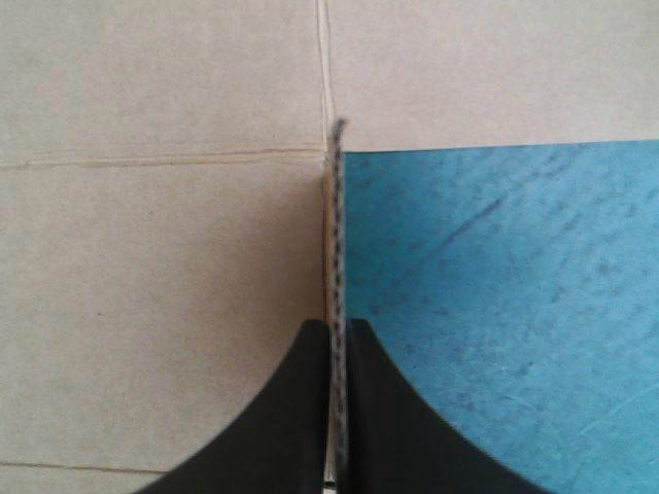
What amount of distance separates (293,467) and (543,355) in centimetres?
12.1

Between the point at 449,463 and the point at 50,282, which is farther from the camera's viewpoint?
the point at 50,282

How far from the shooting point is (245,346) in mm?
169

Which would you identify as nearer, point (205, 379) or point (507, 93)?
point (507, 93)

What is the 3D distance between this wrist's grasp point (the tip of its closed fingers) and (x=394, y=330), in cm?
4.7

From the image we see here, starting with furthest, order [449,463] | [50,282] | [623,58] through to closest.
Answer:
[50,282] > [623,58] > [449,463]

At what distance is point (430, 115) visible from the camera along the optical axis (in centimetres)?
15.2

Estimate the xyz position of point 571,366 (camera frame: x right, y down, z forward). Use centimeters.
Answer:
(7.6, 4.5, 16.0)

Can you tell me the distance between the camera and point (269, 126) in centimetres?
15.7

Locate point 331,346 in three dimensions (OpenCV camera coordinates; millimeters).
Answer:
(1, 26, 105)

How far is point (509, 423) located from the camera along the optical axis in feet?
0.543

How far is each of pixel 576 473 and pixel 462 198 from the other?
98 mm

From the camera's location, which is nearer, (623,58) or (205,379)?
(623,58)

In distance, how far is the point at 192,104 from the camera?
15.8 centimetres

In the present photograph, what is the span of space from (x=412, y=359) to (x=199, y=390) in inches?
2.84

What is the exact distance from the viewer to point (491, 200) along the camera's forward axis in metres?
0.155

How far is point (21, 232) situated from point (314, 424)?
0.456 ft

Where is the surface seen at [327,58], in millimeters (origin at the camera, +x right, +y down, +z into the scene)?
(0, -49, 152)

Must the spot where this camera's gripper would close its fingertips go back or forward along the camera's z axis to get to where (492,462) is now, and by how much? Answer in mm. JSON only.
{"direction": "back", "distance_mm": 56}

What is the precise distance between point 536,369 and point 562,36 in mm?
101

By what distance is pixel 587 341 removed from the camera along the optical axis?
0.159m

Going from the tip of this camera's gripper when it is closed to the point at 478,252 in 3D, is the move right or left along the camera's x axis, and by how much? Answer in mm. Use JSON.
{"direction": "right", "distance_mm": 45}

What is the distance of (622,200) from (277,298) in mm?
108

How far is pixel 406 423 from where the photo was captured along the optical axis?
77mm

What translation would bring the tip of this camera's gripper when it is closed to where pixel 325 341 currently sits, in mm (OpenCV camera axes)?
(-2, -8, -17)

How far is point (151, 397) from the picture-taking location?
17.4cm

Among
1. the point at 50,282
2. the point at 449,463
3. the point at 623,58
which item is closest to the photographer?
the point at 449,463
